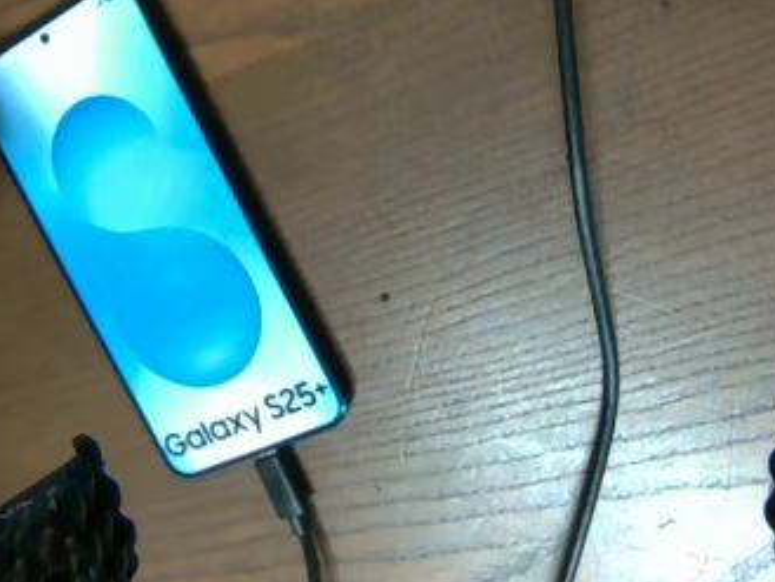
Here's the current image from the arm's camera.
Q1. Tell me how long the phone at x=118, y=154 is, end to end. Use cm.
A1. roughly 15.7 centimeters

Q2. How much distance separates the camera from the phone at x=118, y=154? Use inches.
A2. roughly 9.7 inches

